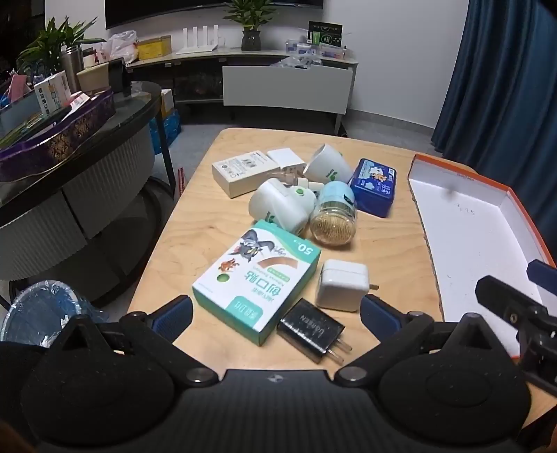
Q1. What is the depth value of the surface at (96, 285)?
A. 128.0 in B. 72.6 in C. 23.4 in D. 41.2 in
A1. C. 23.4 in

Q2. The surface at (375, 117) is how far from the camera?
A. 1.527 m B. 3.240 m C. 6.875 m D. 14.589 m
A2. A. 1.527 m

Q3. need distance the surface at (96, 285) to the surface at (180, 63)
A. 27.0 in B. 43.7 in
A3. B. 43.7 in

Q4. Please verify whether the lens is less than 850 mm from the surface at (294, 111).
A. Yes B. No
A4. B. No

